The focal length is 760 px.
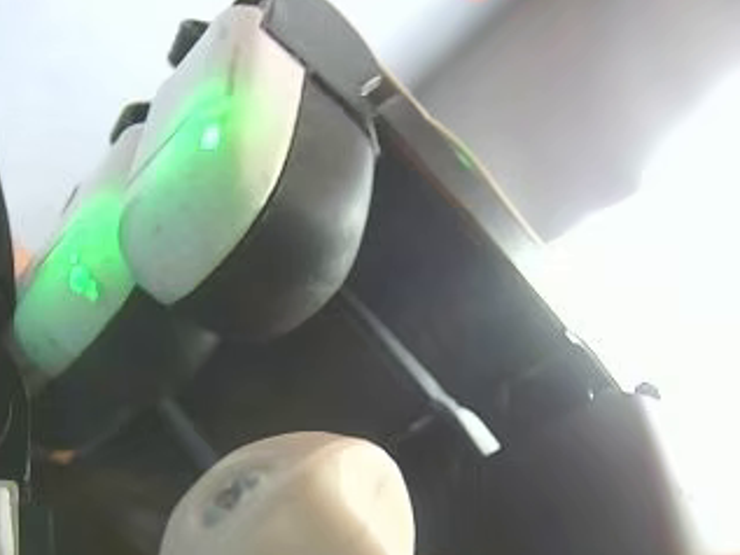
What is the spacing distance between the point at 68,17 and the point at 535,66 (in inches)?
10.63

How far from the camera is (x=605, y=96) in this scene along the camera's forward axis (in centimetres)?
39.6

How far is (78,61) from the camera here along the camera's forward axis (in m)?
0.218

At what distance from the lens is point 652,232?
0.418 m

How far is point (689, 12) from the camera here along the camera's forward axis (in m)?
0.363

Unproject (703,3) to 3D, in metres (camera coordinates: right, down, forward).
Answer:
(0.139, -0.114, 0.358)

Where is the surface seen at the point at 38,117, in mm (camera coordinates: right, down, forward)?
(-103, -50, 232)

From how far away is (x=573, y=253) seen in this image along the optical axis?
443mm

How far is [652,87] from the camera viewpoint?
38.2 centimetres

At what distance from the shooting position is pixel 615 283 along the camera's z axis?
44.6 cm

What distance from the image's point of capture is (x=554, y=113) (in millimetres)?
414

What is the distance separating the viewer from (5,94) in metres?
0.211

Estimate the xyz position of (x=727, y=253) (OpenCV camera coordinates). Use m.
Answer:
(0.177, -0.010, 0.410)
